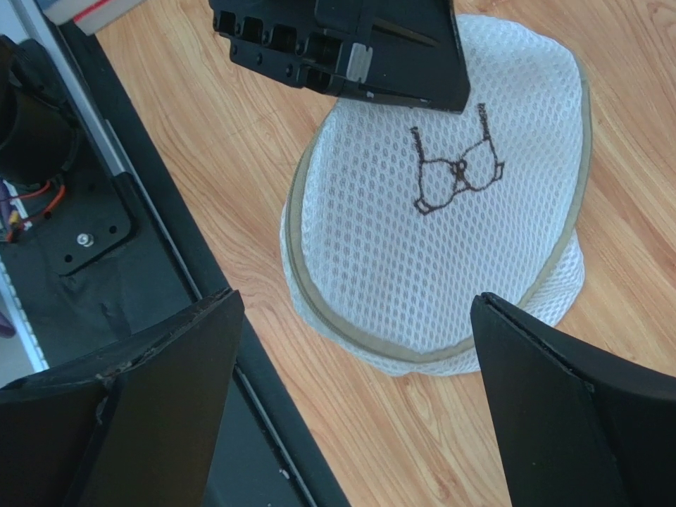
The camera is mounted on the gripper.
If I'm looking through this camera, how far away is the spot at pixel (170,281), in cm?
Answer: 34.1 cm
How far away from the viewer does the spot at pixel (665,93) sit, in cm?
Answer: 30.9 cm
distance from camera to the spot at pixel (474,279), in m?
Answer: 0.218 m
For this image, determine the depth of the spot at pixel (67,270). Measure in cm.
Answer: 34.7 cm
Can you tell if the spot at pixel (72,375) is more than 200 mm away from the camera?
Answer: no
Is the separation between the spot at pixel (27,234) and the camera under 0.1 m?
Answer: no
